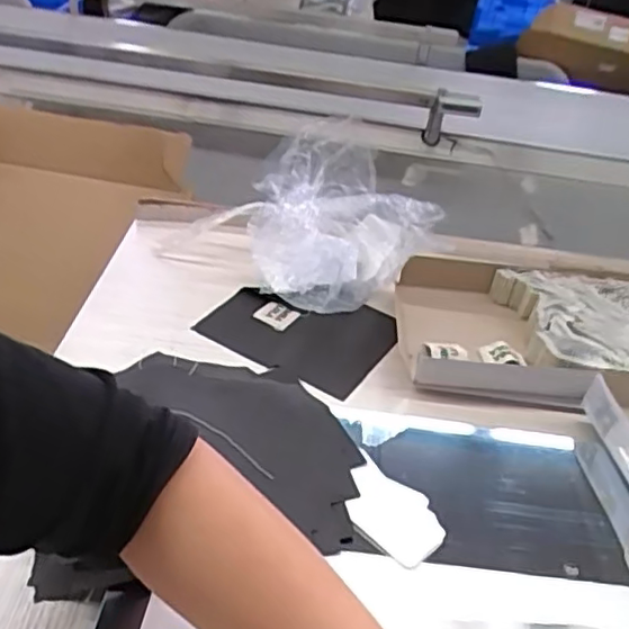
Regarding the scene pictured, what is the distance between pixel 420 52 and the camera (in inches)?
66.38

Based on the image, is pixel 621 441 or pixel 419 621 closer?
pixel 419 621

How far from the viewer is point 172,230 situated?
2.485 ft

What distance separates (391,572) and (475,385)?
0.725 ft

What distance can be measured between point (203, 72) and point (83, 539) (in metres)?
0.924

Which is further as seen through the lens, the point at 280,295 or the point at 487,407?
the point at 280,295

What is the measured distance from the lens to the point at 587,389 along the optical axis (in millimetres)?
587

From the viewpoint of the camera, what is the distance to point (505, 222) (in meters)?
1.108

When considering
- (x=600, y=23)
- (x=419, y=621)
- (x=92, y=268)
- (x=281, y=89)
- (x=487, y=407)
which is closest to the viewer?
(x=419, y=621)

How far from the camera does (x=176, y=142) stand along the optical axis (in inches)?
34.48

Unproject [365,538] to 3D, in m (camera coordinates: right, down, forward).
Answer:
(0.034, 0.149, 0.457)

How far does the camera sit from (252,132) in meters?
1.095

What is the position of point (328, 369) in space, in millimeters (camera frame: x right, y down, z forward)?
(12, 50, 621)

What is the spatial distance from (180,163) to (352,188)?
24.0 cm

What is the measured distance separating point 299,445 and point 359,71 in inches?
46.94

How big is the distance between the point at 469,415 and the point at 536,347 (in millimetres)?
108

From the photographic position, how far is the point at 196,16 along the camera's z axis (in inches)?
54.18

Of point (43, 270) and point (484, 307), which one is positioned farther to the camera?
point (43, 270)

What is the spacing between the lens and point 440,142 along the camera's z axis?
119.4 centimetres

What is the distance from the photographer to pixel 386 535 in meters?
0.459

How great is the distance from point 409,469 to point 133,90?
81.9 cm

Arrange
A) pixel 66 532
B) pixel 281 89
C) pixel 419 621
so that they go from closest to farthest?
pixel 66 532, pixel 419 621, pixel 281 89

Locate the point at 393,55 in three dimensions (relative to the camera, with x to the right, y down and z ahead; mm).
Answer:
(176, -577, 1531)
